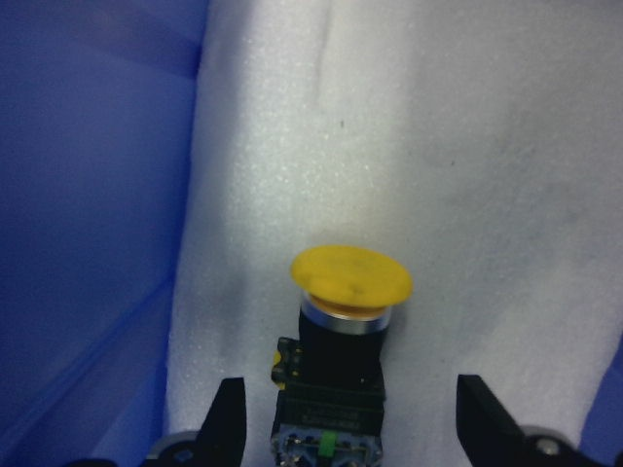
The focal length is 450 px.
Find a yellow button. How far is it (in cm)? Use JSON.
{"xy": [343, 274], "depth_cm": 14.8}
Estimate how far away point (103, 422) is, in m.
0.132
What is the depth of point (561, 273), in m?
0.164
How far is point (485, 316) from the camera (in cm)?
16.8
